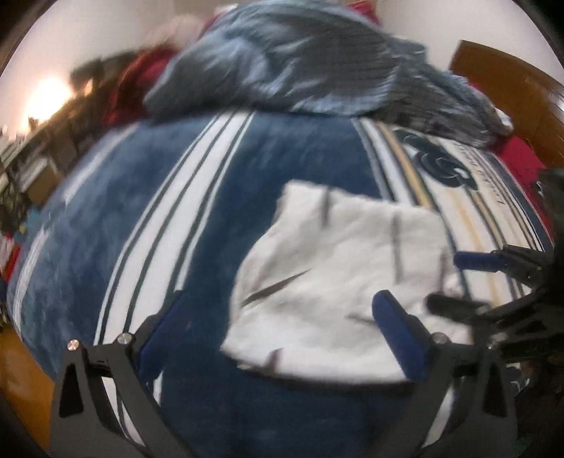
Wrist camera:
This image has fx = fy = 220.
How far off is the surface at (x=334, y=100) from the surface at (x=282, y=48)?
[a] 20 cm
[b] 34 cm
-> a
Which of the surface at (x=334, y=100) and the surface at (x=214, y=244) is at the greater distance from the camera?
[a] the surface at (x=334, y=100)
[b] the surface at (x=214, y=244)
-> a
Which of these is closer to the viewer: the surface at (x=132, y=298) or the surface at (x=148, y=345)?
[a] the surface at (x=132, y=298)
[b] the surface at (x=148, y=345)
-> b
